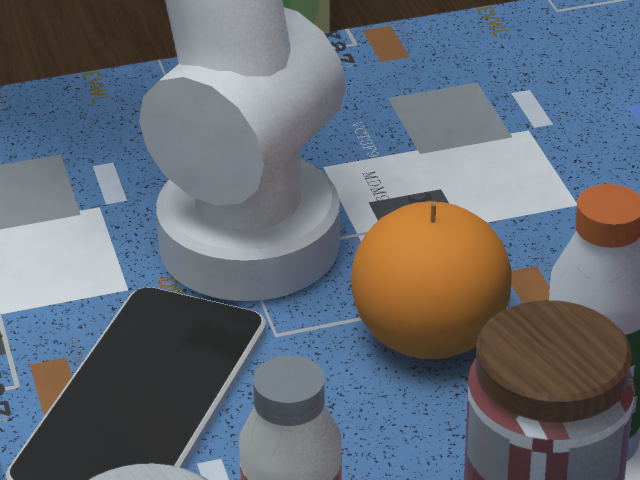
The direct distance between the jar seen at x=549, y=396 and the surface at x=503, y=281 works out to 0.206 m.
The nearer to the camera, of the surface at x=286, y=72 and the bottle seen at x=290, y=425, is the bottle seen at x=290, y=425.
The camera is separated from the surface at x=135, y=126 by 1.202 m.
From the viewpoint of this photo, the jar seen at x=549, y=396 is 0.802 m away.
The Euclidean distance from the bottle seen at x=290, y=425 to the surface at x=429, y=261 measures 0.168 m.
From the viewpoint of this photo, the surface at x=429, y=261 is 0.986 m away.
